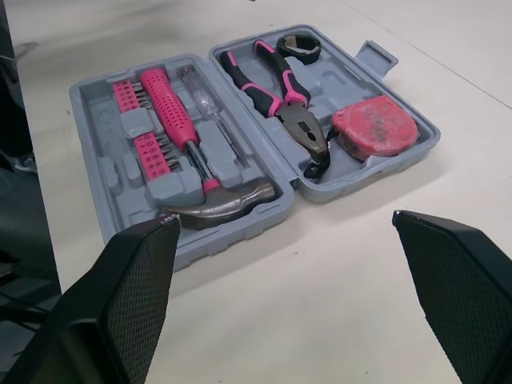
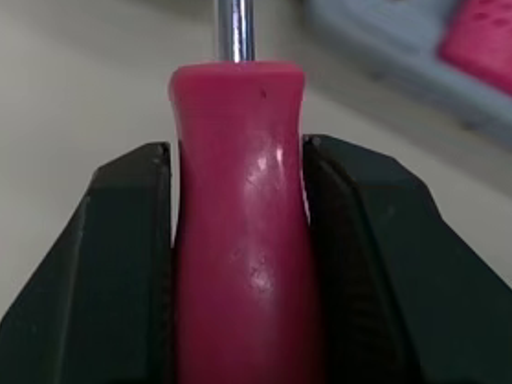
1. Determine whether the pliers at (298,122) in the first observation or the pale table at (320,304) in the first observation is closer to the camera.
the pale table
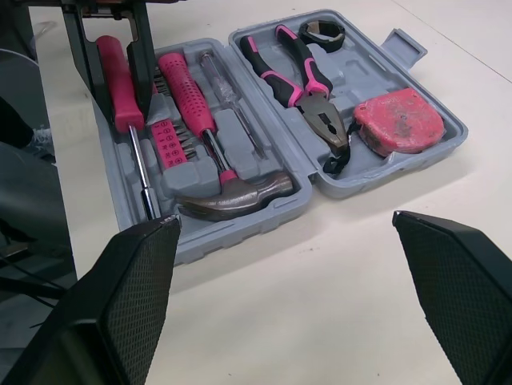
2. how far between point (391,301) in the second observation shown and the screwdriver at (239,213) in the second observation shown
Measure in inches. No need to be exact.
1in
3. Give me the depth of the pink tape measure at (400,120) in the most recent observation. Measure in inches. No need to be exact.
9in
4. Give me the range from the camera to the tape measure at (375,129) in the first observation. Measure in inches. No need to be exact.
10in
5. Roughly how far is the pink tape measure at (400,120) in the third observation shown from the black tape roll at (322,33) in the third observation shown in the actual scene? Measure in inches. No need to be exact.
6in
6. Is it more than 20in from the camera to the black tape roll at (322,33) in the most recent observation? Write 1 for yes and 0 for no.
0
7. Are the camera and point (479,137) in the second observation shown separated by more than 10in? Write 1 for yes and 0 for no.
0
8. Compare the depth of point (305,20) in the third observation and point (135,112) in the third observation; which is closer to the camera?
point (135,112) in the third observation
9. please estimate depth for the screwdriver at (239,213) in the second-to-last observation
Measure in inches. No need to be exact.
3in
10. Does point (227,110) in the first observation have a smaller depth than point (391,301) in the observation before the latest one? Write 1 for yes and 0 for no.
0
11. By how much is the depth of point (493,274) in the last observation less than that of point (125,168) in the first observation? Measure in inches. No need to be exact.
6in
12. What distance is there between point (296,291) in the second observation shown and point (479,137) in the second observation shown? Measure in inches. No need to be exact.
5in
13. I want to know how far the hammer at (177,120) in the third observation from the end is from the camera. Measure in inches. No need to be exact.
10in
